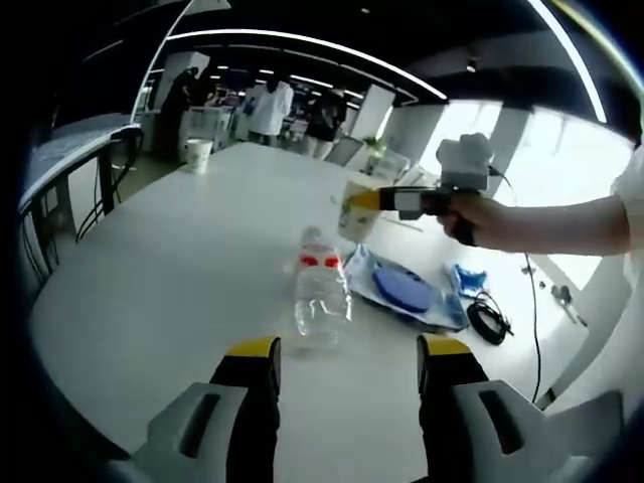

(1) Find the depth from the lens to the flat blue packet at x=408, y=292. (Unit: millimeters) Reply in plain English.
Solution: From the look of it, the flat blue packet at x=408, y=292 is 309 mm from the camera.
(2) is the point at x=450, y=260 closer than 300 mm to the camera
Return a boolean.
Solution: False
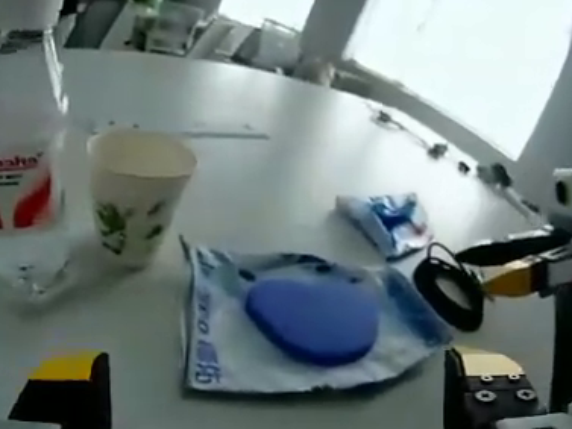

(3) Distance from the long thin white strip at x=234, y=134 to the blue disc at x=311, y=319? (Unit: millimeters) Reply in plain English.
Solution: The distance separating the blue disc at x=311, y=319 and the long thin white strip at x=234, y=134 is roughly 346 mm.
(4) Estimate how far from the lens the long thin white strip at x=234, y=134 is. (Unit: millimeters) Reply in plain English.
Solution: The long thin white strip at x=234, y=134 sits 484 mm from the camera.
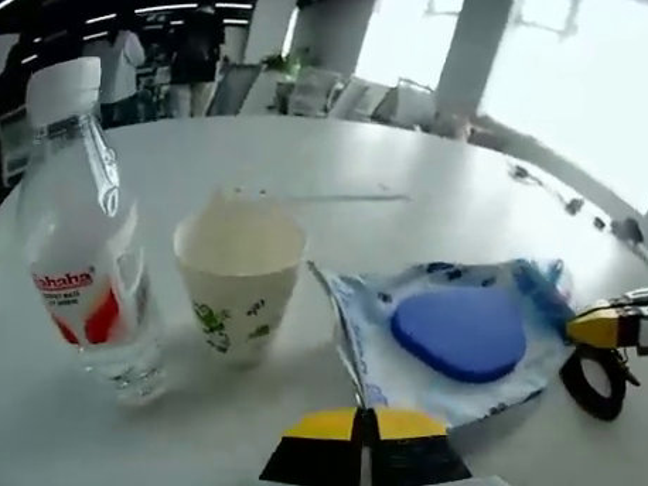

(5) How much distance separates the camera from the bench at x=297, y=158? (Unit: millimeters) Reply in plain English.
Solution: In camera coordinates, the bench at x=297, y=158 has a depth of 532 mm.
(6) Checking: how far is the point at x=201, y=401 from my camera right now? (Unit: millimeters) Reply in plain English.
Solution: The scene depth at the point at x=201, y=401 is 150 mm.
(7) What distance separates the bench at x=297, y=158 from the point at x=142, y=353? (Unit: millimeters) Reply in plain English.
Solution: The real-world distance between the bench at x=297, y=158 and the point at x=142, y=353 is approximately 460 mm.
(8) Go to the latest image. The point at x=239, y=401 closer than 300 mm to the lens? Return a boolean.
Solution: True
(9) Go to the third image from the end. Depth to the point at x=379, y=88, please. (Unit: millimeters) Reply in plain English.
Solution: The point at x=379, y=88 appears at a camera distance of 4384 mm.
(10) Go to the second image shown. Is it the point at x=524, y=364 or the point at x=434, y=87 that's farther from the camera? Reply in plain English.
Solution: Out of the point at x=524, y=364 and the point at x=434, y=87, the one further from the camera is the point at x=434, y=87.
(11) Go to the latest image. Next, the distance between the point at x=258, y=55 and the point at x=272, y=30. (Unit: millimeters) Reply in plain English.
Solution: The Euclidean distance from the point at x=258, y=55 to the point at x=272, y=30 measures 549 mm.
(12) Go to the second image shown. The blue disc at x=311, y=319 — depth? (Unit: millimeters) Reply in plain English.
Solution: Seen from the camera, the blue disc at x=311, y=319 lies at a depth of 218 mm.
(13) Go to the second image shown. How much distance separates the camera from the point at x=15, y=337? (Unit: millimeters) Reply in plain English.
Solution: Seen from the camera, the point at x=15, y=337 lies at a depth of 125 mm.
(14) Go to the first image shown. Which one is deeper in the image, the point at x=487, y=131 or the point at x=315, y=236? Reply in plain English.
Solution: Of the two, the point at x=315, y=236 and the point at x=487, y=131, the farther is the point at x=487, y=131.
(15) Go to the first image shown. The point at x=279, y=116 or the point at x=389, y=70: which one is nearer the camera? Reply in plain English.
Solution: Of the point at x=279, y=116 and the point at x=389, y=70, the camera is closer to the point at x=279, y=116.
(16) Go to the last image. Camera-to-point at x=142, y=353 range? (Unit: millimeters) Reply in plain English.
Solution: The camera is separated from the point at x=142, y=353 by 122 mm.
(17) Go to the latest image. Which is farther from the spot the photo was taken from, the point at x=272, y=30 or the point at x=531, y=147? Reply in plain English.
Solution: In terms of distance to the camera, between the point at x=272, y=30 and the point at x=531, y=147 the larger belongs to the point at x=272, y=30.
